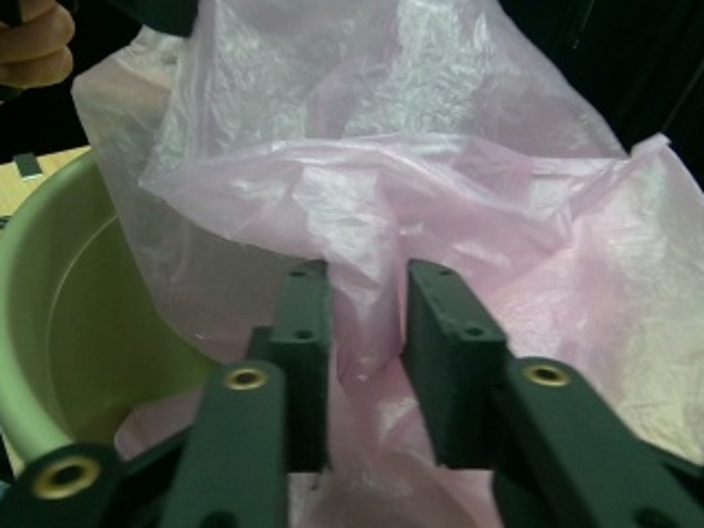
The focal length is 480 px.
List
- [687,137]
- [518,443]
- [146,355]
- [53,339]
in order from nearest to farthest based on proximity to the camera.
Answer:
[518,443], [53,339], [146,355], [687,137]

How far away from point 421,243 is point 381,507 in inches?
2.52

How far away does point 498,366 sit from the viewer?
75 mm

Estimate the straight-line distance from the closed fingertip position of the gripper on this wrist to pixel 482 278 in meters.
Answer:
0.043

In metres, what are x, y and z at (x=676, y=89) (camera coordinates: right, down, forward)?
(1.271, -0.687, 1.936)

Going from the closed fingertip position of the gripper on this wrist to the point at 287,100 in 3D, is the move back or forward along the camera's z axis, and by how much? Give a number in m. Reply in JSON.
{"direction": "forward", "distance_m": 0.028}

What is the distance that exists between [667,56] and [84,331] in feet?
7.648

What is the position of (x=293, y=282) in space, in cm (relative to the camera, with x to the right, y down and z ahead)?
(-1.1, 0.4, 9.3)

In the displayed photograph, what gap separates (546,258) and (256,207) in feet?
0.301

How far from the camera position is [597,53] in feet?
5.747

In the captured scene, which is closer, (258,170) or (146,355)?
(258,170)

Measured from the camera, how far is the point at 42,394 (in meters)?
0.133

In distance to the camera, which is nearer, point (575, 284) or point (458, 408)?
point (458, 408)

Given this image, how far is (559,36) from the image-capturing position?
154.0 centimetres

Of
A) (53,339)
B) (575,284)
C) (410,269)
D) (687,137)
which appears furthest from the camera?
(687,137)

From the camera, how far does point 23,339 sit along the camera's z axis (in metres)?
0.137

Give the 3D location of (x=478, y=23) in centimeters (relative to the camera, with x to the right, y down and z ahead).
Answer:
(4.2, -8.1, 16.3)

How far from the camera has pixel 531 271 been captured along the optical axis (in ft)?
0.483

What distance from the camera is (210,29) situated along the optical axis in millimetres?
132

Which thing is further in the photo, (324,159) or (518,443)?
(324,159)

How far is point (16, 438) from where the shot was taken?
0.110m

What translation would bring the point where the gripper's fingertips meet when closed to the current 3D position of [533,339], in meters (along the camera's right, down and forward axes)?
(0.046, 0.012, 0.018)

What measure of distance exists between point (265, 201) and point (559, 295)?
0.090 metres

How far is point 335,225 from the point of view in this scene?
0.343ft

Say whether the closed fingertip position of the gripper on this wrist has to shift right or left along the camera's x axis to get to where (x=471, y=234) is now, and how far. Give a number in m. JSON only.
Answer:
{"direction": "right", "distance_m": 0.030}

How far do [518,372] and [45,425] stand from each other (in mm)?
110

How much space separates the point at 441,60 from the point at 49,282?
157mm
